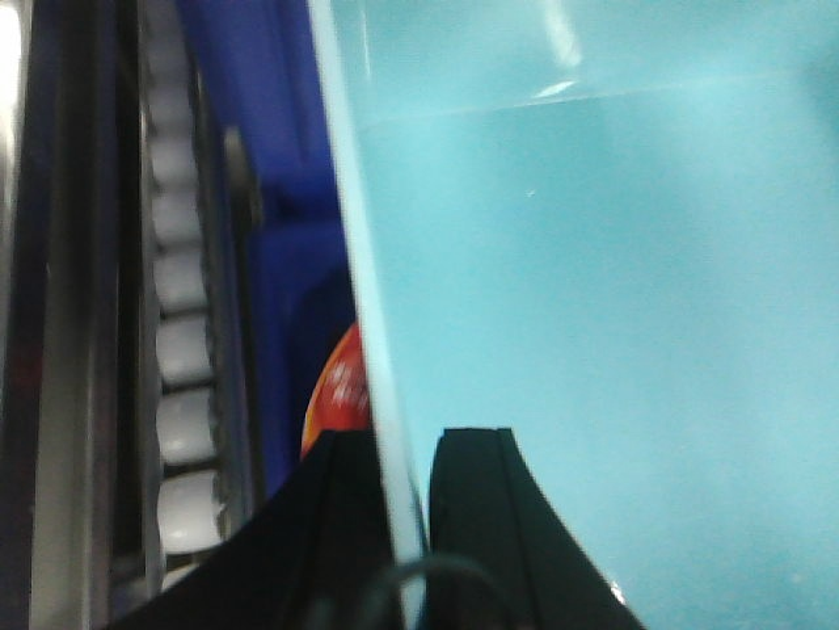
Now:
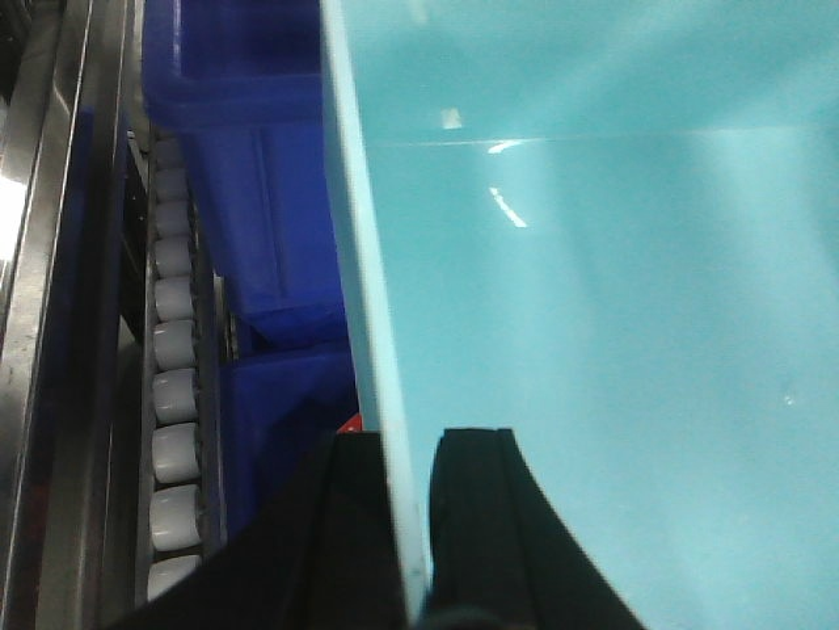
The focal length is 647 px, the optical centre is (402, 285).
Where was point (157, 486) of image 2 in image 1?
[165, 389]
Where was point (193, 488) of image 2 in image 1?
[206, 396]
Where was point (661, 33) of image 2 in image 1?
out of view
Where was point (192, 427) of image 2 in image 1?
[202, 324]
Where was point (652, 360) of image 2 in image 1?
out of view
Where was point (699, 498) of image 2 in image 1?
out of view
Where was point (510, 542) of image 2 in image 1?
on the gripper
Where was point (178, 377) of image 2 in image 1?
[184, 259]
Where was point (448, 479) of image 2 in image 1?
on the gripper
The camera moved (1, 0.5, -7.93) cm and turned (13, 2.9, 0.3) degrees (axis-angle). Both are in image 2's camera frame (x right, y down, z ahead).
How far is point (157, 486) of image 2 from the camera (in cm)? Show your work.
Same point in image 1: (165, 389)
Lens distortion: small
Corrected for the turn = (165, 389) rotated by (-13, -2.9, -0.3) degrees = (111, 554)
Disparity in y = 554 − 486 = 68 px
Pixels from centre = 554 − 285 = 269 px
Depth = (focal length × move down − pixels from centre × move ahead) / disparity = (647 × 0.5 − 269 × (-7.93)) / 68 = (323.5 − (-2133.17)) / 68 = 2456.67 / 68 = 36.1 cm
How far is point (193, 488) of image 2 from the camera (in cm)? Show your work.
Same point in image 1: (206, 396)
Lens distortion: small
Corrected for the turn = (206, 396) rotated by (-13, -2.9, -0.3) degrees = (155, 561)
Disparity in y = 561 − 488 = 73 px
Pixels from centre = 561 − 285 = 276 px
Depth = (focal length × move down − pixels from centre × move ahead) / disparity = (647 × 0.5 − 276 × (-7.93)) / 73 = (323.5 − (-2188.68)) / 73 = 2512.18 / 73 = 34.4 cm
